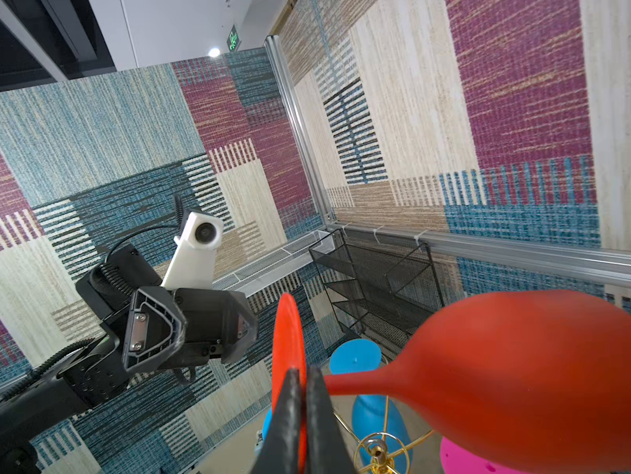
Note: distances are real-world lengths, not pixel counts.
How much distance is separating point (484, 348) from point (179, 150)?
75.5 centimetres

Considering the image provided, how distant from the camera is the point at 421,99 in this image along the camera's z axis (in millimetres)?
480

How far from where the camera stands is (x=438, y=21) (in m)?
0.403

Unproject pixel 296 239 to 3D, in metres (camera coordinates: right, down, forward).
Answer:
(-0.065, 0.008, 0.863)

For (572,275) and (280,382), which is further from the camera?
(572,275)

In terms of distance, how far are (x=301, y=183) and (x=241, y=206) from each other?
0.215 m

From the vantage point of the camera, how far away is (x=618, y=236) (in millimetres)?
363

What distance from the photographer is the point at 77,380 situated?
286 millimetres

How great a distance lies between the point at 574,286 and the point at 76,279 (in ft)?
3.208

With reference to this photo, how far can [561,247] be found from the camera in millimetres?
388

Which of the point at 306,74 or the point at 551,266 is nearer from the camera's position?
the point at 551,266

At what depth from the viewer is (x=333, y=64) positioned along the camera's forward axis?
24.10 inches

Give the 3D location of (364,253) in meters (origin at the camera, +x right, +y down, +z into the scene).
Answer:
(0.138, 0.044, 0.764)

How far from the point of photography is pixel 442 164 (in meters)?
0.506

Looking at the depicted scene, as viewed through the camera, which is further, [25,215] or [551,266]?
[25,215]

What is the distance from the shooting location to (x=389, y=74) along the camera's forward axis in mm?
508

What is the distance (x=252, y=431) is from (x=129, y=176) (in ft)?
2.384

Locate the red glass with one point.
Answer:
(542,381)
